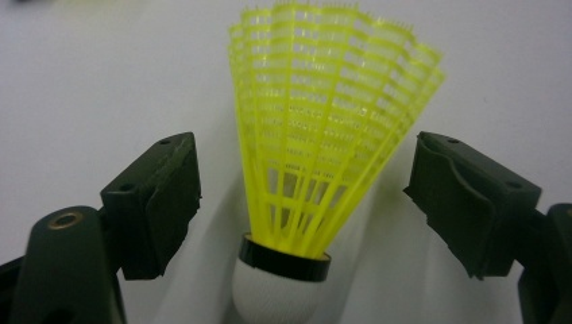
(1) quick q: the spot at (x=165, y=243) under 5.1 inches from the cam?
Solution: Yes
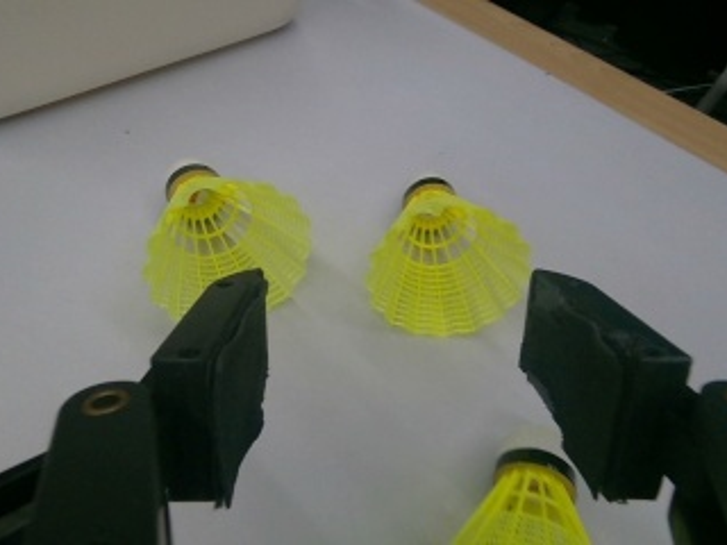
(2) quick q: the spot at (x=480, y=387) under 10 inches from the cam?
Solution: Yes
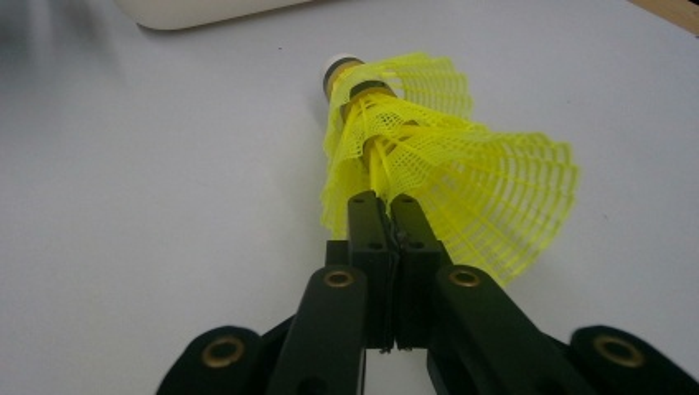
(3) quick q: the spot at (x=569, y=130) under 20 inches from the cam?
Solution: Yes
